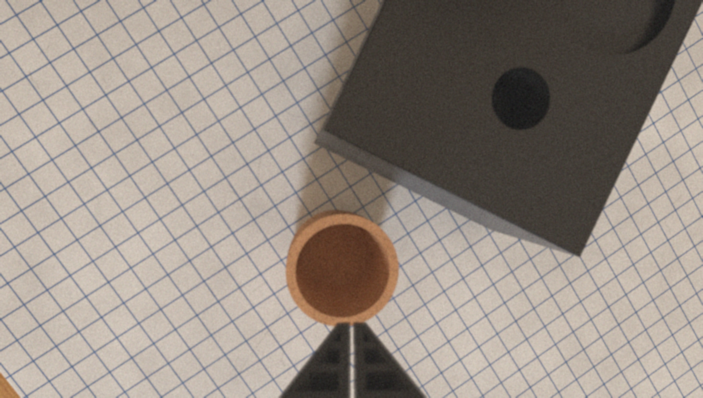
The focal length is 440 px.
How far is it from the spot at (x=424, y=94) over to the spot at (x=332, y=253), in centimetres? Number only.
9.1

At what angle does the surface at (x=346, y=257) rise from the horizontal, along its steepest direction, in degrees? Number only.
0

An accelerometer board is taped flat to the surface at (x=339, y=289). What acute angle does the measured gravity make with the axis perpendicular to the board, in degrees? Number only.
83

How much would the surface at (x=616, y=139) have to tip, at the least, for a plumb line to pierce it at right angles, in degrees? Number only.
0

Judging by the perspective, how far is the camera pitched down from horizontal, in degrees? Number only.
82

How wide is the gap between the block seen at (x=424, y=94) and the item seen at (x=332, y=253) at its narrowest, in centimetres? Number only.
2.0

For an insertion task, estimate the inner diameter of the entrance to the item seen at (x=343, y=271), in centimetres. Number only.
3.5

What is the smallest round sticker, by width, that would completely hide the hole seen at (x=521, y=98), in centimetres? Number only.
2.0

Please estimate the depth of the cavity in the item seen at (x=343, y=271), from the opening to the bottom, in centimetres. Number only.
3.8

